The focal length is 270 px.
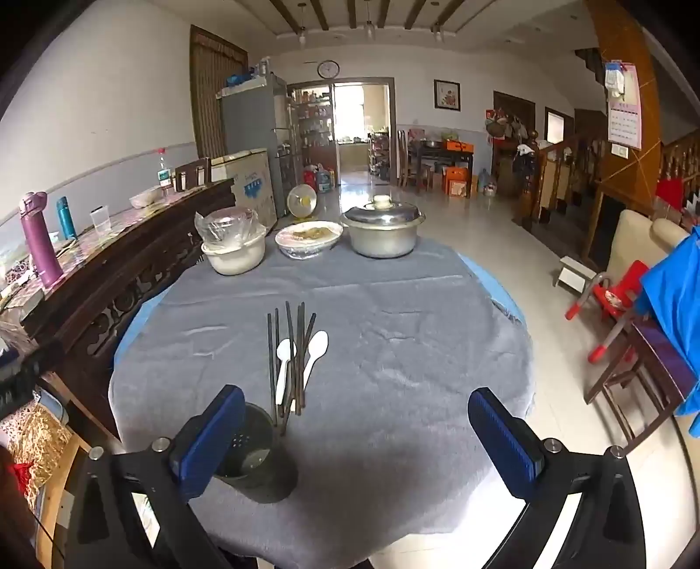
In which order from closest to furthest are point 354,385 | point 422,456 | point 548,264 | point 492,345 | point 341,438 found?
point 422,456 → point 341,438 → point 354,385 → point 492,345 → point 548,264

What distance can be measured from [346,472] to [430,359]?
0.222 metres

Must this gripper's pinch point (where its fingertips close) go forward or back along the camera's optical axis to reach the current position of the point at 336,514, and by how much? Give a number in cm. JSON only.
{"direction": "forward", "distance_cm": 8.5}

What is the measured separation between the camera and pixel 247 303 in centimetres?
55.1

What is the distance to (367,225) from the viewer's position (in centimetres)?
64.5

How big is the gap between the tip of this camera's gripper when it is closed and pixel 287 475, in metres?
0.170

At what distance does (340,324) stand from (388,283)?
195mm

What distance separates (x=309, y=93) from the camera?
3483 millimetres

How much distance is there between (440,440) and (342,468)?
12.2 cm

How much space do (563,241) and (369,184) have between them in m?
3.482

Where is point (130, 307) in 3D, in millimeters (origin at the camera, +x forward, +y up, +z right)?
(491, 4, -551)

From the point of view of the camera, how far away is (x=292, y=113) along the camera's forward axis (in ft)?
11.238

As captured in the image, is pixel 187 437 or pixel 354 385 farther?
pixel 354 385

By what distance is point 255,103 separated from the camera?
2185mm

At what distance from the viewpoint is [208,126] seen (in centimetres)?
203.1

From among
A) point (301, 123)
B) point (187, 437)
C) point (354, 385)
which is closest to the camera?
point (187, 437)

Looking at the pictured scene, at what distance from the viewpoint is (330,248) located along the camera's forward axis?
2.651ft

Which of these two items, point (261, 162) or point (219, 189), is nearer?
point (219, 189)

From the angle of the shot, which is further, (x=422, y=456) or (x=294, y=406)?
(x=294, y=406)

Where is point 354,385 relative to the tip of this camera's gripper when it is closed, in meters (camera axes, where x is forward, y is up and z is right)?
(0.239, -0.072, -0.001)

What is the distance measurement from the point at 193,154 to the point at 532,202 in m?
3.722

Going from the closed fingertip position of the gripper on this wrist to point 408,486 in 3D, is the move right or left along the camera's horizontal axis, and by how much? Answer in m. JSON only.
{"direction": "right", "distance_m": 0.057}

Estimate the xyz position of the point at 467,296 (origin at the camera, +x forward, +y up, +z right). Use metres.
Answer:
(0.576, 0.029, 0.256)

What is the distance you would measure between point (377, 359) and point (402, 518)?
245mm

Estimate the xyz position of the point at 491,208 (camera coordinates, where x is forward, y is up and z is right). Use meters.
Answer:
(3.747, 1.628, 2.213)

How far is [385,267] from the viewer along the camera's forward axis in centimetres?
69.9

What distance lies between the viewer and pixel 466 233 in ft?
9.411
